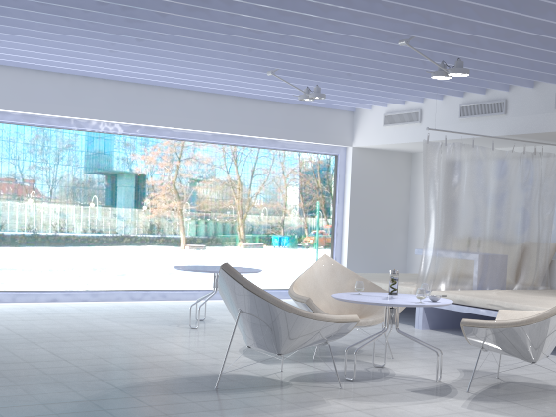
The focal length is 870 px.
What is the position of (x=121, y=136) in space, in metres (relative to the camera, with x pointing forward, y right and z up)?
(11.78, -2.04, 0.94)

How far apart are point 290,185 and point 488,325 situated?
8.01m

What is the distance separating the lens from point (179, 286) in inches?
481

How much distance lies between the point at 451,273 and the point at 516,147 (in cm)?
235

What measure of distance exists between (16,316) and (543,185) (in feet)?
18.3

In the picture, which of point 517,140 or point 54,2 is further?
point 517,140

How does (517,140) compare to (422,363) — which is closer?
(422,363)

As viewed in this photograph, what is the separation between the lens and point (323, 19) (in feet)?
21.7

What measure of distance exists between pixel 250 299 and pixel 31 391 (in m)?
1.33

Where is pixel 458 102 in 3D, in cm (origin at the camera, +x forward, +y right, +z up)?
(967, 201, 118)

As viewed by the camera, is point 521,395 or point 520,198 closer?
point 521,395

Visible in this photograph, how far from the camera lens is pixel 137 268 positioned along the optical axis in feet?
39.1

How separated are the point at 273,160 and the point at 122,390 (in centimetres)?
806

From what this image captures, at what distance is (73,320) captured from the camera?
817 centimetres

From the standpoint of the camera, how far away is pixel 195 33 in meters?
7.26

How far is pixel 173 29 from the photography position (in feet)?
23.5

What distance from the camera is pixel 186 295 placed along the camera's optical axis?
1048 cm

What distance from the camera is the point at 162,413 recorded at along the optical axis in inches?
179

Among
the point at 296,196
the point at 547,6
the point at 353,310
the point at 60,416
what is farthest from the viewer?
the point at 296,196

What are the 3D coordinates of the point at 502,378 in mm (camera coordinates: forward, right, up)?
(5914, 1555, -1175)

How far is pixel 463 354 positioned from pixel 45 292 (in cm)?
487

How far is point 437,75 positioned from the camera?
23.1 ft

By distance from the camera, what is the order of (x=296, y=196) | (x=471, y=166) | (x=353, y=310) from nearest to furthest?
1. (x=353, y=310)
2. (x=471, y=166)
3. (x=296, y=196)
